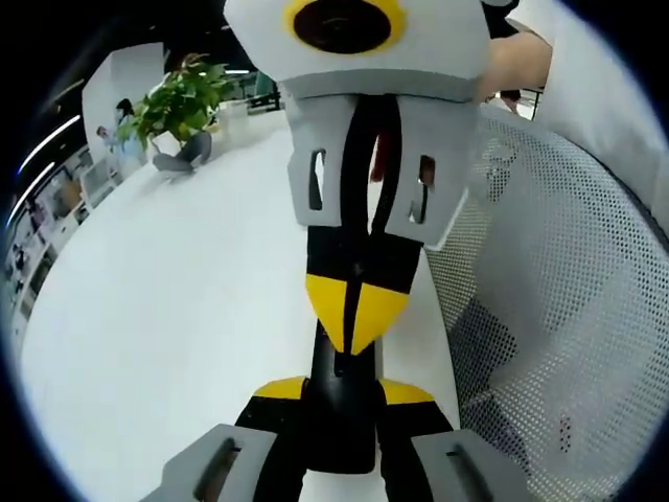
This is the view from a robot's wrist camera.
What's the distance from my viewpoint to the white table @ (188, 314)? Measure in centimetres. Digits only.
15.5
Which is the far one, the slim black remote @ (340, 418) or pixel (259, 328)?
pixel (259, 328)
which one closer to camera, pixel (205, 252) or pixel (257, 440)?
pixel (257, 440)
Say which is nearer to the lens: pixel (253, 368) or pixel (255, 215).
pixel (253, 368)
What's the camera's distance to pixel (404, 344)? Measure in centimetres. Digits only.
14.2
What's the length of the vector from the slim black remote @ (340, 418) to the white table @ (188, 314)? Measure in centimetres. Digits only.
15.2
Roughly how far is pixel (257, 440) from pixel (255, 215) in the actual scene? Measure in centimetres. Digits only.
24.6
